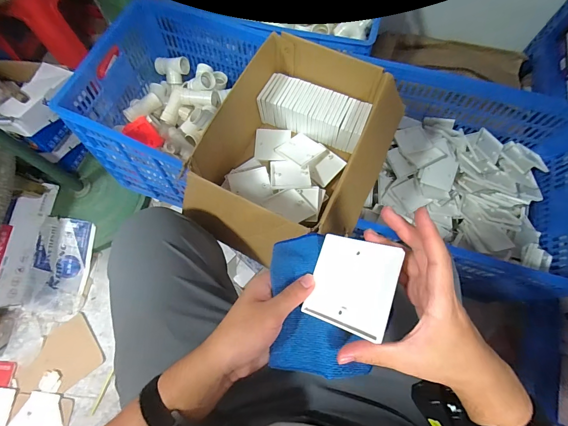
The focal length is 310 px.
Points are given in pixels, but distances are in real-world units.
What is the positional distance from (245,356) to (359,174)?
0.377 m

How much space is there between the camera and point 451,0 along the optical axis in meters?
1.246

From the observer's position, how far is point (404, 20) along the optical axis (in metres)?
1.168

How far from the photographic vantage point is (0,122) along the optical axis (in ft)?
2.814

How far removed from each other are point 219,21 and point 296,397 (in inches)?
37.05

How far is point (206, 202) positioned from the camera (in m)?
0.521

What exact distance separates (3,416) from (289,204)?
1.079m

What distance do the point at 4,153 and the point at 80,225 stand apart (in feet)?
0.995

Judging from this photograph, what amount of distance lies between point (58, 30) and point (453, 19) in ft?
4.752

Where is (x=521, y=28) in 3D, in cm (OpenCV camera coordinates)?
(85.6, -66.5, 111.3)

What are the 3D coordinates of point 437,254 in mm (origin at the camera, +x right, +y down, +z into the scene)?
(124, 34, 248)

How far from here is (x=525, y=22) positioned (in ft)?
3.587

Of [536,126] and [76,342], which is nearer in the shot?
[536,126]

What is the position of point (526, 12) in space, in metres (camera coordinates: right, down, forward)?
(0.848, -0.701, 1.080)

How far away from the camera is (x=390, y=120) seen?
0.604 meters

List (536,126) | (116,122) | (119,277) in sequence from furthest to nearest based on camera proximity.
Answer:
1. (116,122)
2. (536,126)
3. (119,277)

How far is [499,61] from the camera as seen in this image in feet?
3.650

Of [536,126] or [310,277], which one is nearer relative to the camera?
[310,277]

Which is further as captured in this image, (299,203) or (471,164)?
(471,164)

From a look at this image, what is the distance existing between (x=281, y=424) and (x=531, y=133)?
0.957 metres

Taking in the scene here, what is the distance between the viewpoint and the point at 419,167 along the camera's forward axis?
0.821 m

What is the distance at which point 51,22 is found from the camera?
880 millimetres

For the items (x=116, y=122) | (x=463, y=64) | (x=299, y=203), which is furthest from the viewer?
(x=463, y=64)
